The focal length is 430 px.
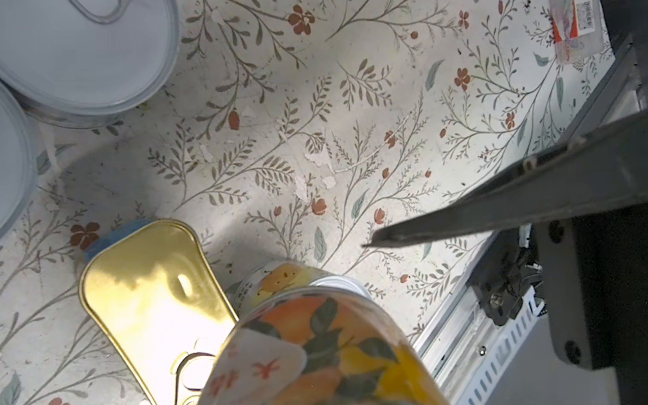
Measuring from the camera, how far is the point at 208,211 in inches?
10.45

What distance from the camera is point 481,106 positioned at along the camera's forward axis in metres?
0.398

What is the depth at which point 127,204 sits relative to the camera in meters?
0.241

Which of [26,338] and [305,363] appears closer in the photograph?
[305,363]

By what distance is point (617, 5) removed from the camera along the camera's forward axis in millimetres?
550

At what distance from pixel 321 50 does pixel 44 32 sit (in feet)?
0.570

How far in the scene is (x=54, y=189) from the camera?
22.4cm

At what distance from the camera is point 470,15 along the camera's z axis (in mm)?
385

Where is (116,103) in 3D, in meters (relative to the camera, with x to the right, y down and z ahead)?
(-0.084, -0.037, 0.182)

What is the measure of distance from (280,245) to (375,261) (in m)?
0.086

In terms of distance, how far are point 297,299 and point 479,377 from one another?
0.364m

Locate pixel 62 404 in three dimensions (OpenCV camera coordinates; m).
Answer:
(-0.137, 0.099, 0.227)

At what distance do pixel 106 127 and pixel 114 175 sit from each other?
2.4 cm

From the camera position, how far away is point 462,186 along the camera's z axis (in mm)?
390

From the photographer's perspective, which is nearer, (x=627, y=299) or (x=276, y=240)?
(x=627, y=299)

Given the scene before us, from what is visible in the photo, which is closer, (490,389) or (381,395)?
(381,395)

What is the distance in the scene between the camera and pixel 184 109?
0.256m
